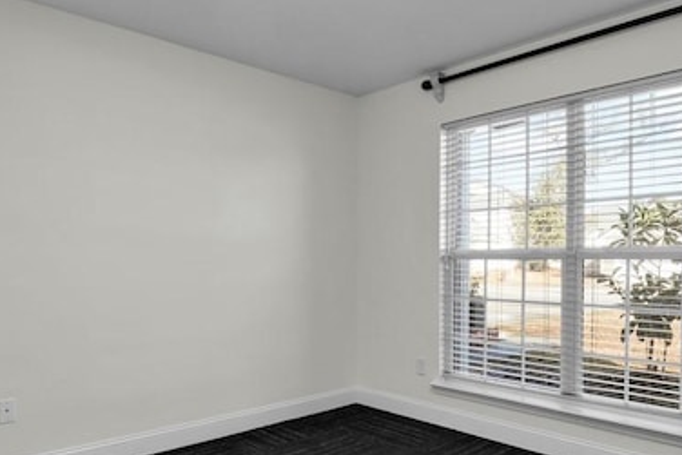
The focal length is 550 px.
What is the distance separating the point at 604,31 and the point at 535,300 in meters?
1.59

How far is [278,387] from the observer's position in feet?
12.8

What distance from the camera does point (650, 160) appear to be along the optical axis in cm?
292

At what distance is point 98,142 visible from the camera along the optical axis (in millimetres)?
3187

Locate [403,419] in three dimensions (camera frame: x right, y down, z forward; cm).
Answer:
(47, 142, 392)

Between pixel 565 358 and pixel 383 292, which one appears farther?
pixel 383 292

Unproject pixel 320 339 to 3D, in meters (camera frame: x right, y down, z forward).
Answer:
(-0.16, 0.88, 4.20)

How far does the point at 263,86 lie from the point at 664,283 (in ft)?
9.34

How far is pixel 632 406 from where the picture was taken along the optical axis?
2.92m

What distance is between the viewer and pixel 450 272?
390 centimetres

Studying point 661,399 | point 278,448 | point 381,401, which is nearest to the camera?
point 661,399

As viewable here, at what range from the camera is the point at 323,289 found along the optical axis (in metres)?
4.26

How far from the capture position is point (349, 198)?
4482 mm

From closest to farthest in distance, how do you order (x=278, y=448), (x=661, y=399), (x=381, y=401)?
(x=661, y=399)
(x=278, y=448)
(x=381, y=401)

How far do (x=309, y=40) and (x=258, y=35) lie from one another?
308 millimetres

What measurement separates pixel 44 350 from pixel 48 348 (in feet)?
0.06

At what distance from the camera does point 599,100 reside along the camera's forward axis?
317 centimetres

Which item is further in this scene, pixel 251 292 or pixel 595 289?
pixel 251 292

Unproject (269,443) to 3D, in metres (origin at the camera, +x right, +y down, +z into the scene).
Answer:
(-0.46, 1.39, 3.44)

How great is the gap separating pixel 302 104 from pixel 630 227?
95.9 inches

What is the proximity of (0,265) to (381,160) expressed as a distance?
8.76 ft

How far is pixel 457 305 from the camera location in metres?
3.87

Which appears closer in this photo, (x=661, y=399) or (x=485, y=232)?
(x=661, y=399)
